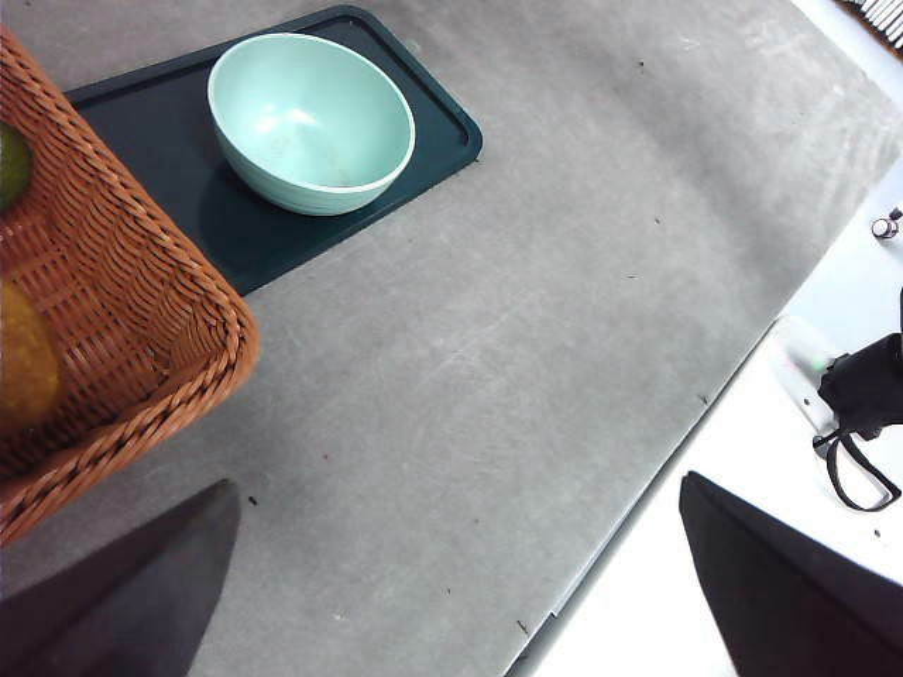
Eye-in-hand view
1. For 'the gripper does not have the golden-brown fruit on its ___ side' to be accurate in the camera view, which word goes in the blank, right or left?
Right.
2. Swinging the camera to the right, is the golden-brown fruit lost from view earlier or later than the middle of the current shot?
Earlier.
